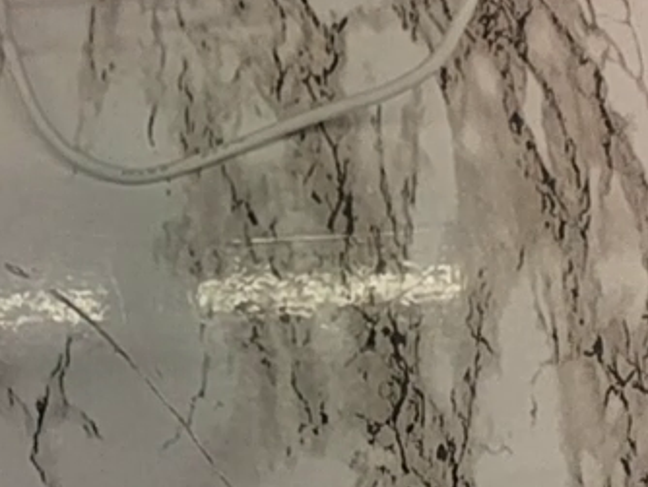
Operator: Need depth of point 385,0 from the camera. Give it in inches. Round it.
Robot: 5
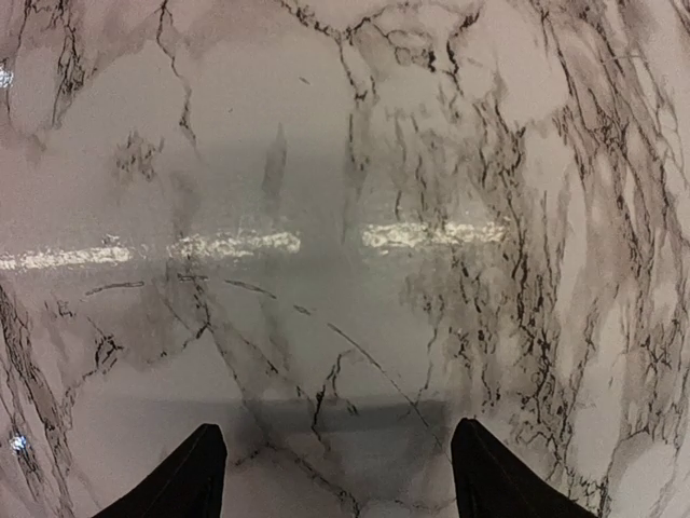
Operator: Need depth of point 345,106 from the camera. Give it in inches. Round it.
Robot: 4
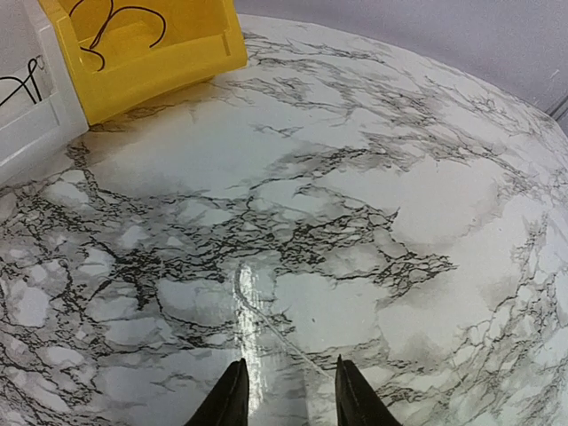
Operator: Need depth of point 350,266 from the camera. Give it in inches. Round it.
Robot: 6
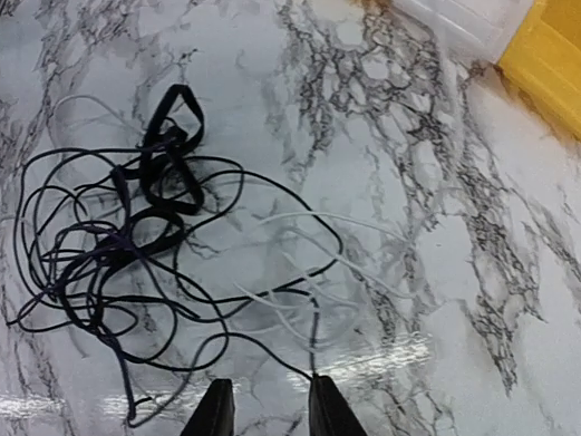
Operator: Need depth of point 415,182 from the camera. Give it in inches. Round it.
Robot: 10
